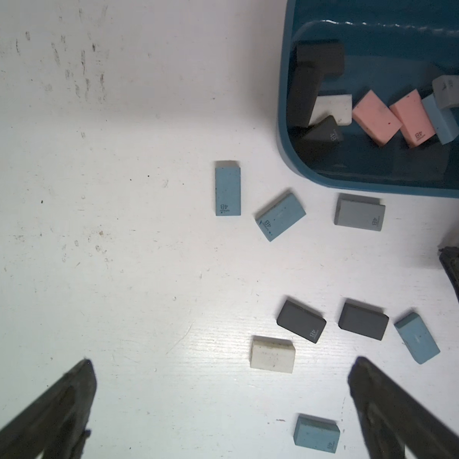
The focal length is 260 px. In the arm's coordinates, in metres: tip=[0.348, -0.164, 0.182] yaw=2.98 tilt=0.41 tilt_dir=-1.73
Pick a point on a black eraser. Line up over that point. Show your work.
Black eraser: at (303, 322)
Where the gripper would land: (224, 268)
Error right in the image ≈ 0.080 m
Error up in the image ≈ -0.052 m
Image right, in the arm's axes = (cos(yaw), sin(yaw)) = (cos(2.98), sin(2.98)) = (-0.987, 0.161)
Image up, in the arm's axes = (-sin(yaw), cos(yaw)) = (-0.161, -0.987)
Move = error right × image right + error up × image up = 0.080 × (-0.987, 0.161) + (-0.052) × (-0.161, -0.987) = (-0.071, 0.064) m
New position = tip + move = (0.348, -0.164) + (-0.071, 0.064) = (0.277, -0.100) m
Length of the move = √((-0.071)² + 0.064²) = 0.096 m
Lined up before the move (within 0.02 m)? 0.096 ≥ 0.02, so no
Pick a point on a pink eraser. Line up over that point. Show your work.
Pink eraser: at (374, 117)
Where the gripper would land: (224, 268)
Error right in the image ≈ 0.143 m
Error up in the image ≈ 0.136 m
Image right, in the arm's axes = (cos(yaw), sin(yaw)) = (cos(2.98), sin(2.98)) = (-0.987, 0.161)
Image up, in the arm's axes = (-sin(yaw), cos(yaw)) = (-0.161, -0.987)
Move = error right × image right + error up × image up = 0.143 × (-0.987, 0.161) + 0.136 × (-0.161, -0.987) = (-0.163, -0.111) m
New position = tip + move = (0.348, -0.164) + (-0.163, -0.111) = (0.185, -0.275) m
Length of the move = √((-0.163)² + (-0.111)²) = 0.197 m
Lined up before the move (within 0.02 m)? 0.197 ≥ 0.02, so no
